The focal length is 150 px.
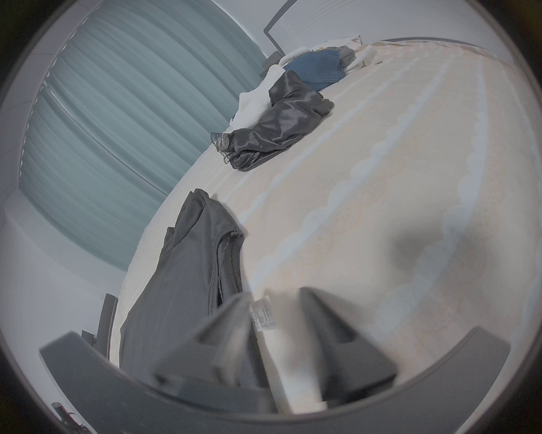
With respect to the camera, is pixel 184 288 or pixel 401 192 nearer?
pixel 401 192

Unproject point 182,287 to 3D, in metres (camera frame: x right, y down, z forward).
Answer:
(-0.116, 0.093, 0.164)

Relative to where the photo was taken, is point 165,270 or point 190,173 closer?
point 165,270

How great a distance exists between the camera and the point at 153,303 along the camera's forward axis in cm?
20.7

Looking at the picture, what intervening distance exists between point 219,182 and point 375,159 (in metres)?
0.283

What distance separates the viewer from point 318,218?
0.109m

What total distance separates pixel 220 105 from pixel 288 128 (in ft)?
4.593

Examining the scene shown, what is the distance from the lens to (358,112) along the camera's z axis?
14.7cm

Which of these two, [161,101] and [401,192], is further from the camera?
[161,101]

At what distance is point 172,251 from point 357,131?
1.128 ft

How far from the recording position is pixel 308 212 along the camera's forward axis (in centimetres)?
11.7

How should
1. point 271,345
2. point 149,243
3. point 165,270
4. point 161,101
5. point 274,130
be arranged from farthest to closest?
point 161,101 > point 149,243 > point 165,270 > point 274,130 > point 271,345

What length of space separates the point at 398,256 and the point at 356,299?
0.033m

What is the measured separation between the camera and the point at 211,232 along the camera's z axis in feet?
0.601

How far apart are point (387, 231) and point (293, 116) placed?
0.603 ft

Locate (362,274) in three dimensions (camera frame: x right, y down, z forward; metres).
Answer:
(0.051, 0.032, 0.071)

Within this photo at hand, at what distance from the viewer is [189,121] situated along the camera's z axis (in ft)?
3.608

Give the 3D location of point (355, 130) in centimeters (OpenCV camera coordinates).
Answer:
(9.4, -9.6, 13.3)

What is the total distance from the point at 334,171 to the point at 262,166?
12.1cm

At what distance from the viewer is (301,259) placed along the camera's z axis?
0.326 ft

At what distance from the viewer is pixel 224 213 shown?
17.7cm

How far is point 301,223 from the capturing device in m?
0.117

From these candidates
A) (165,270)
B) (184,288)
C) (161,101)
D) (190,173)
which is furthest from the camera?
(161,101)
